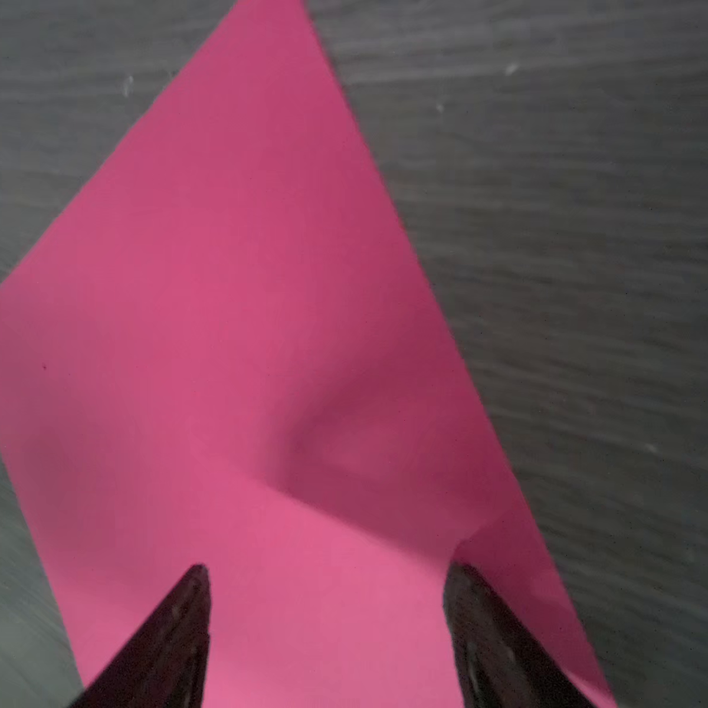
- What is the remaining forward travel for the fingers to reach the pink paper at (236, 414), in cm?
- 3.5 cm
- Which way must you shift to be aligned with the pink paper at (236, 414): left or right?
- left
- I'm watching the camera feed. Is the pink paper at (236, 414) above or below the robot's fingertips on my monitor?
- above
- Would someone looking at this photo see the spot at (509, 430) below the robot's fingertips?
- no
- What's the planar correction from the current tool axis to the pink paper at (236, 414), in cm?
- 3.2 cm to the left, 2.2 cm up
